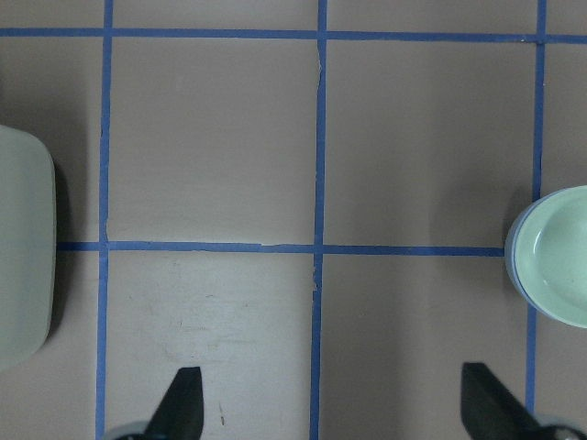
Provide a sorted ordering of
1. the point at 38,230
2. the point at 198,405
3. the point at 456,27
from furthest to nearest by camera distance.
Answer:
the point at 456,27
the point at 38,230
the point at 198,405

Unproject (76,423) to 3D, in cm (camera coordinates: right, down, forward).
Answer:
(-24.9, 22.9, 48.1)

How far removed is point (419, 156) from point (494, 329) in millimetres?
212

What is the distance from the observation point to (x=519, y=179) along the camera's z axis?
0.48 m

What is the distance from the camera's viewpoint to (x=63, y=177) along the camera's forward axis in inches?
18.92

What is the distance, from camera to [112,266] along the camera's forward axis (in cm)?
48.0

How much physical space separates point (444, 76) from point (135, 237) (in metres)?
0.39

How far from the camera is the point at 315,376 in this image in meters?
0.48

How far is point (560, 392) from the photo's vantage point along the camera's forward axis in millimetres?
477

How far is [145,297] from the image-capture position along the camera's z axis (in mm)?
480

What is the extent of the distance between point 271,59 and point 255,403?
0.39 metres

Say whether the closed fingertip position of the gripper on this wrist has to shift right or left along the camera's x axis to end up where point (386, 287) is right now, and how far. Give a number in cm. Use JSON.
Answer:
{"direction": "right", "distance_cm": 8.9}

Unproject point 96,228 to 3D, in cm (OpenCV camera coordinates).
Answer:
(-22.5, 0.8, 48.0)

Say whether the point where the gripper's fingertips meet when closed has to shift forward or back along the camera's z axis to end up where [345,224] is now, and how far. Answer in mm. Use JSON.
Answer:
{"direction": "forward", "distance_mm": 317}

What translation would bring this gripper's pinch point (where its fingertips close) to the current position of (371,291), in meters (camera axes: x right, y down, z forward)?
(0.073, 0.020, 0.317)

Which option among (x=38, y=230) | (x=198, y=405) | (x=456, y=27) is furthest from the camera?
(x=456, y=27)

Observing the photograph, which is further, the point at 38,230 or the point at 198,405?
the point at 38,230

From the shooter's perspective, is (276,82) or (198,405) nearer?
(198,405)

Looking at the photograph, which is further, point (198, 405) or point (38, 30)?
point (38, 30)

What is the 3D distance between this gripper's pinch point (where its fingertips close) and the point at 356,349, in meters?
0.33

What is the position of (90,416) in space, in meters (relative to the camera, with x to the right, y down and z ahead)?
(-0.233, 0.221, 0.481)

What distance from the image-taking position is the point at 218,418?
0.48 metres

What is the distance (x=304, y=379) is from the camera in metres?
0.48

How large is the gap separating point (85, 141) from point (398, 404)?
460mm

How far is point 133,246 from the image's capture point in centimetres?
48.0

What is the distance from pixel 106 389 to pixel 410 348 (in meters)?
0.35

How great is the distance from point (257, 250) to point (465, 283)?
0.24 m
